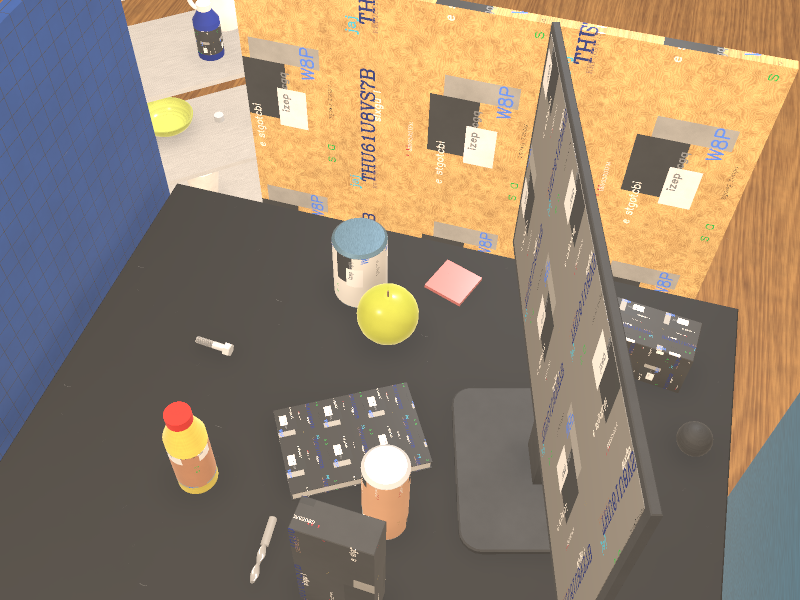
### What's the distance to the monitor at x=565, y=384 from the camera position?
approximately 82.0cm

### The spot at x=745, y=436 is further than the spot at x=197, y=486 by how much?
approximately 87.4cm

### I need the actual distance from the bottle at x=189, y=449 to the box at x=337, y=552, not the on-screen one.
approximately 22.9cm

